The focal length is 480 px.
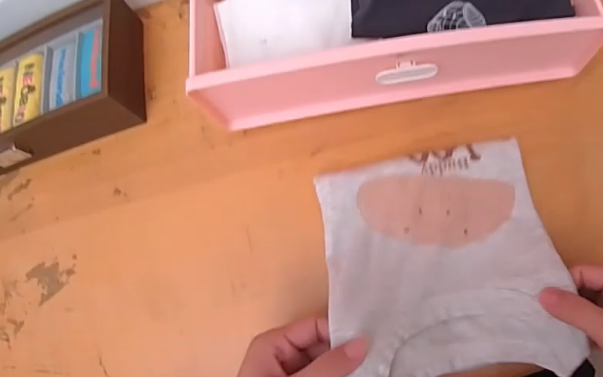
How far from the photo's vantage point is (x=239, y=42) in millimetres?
372

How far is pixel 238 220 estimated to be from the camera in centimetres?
41.3

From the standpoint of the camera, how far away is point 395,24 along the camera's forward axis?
0.333m

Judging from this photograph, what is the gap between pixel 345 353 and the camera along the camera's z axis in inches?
11.38

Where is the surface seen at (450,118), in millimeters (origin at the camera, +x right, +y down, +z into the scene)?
(128, -61, 399)

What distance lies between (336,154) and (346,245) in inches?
3.41

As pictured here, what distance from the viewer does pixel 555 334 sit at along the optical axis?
29.0 cm

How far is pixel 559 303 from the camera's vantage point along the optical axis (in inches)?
11.06

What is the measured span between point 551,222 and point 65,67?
0.481 m

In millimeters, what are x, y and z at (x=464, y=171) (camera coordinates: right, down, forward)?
(132, -13, 376)

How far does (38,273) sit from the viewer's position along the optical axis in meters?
0.439

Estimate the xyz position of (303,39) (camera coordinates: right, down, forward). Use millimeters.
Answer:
(-1, -117, 368)

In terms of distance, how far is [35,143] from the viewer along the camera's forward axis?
1.354 ft

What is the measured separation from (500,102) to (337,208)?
0.567ft

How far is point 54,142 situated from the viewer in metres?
0.416
